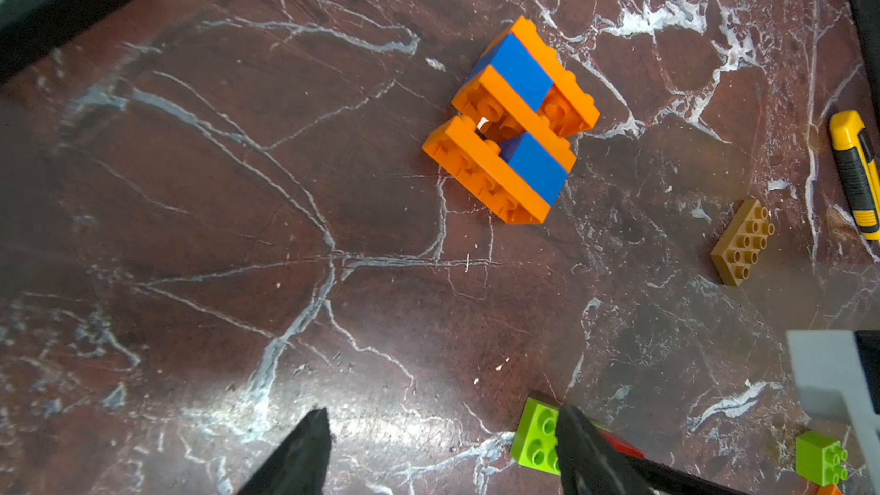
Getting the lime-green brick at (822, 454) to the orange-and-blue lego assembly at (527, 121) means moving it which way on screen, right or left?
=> Left
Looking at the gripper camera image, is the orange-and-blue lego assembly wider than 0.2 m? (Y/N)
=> N
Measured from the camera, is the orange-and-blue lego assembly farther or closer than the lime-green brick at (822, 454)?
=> Closer
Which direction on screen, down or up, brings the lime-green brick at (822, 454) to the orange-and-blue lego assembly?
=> Up
